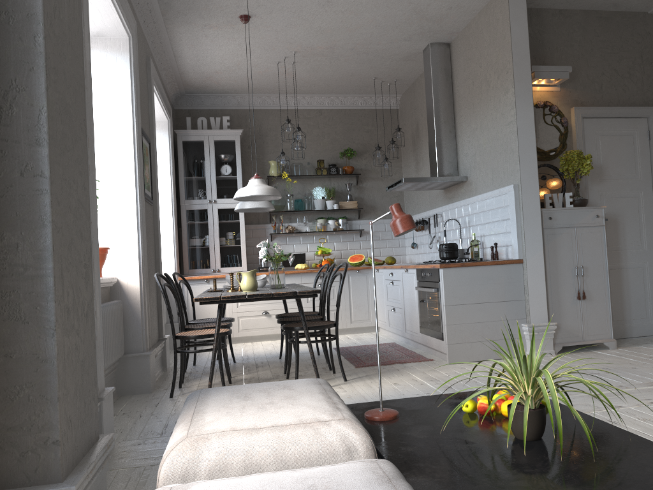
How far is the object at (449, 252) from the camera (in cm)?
508.5
